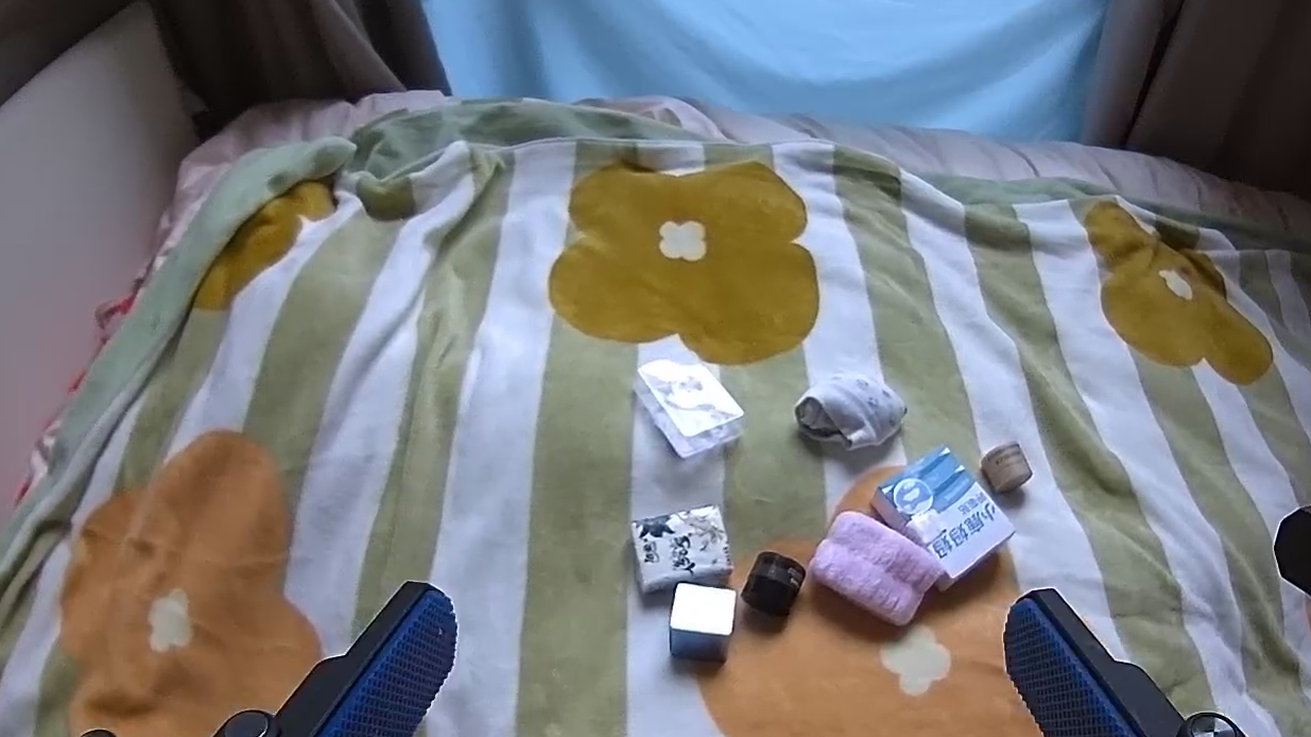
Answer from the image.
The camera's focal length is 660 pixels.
The distance of the blue-white carton near (944, 521) from the black jar near (771, 582) is about 134 millimeters.
The physical width of the rolled grey sock comes out to 53 millimeters.
The distance of the pink towel roll near (875, 568) from the flowered blanket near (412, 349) is about 420 millimeters.
Seen from the camera, of the tan jar near (1006, 467) and the silver cube the further one is the tan jar.
Measured in 3D, the distance from the tan jar near (1006, 467) to the patterned tissue pack near (679, 548) is 266 millimeters.
